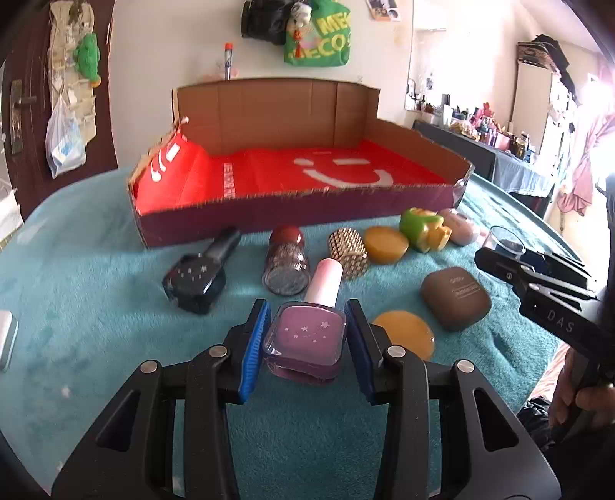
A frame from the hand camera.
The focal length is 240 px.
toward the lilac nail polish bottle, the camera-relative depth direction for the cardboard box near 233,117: closer
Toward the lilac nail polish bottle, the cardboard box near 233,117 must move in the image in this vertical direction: down.
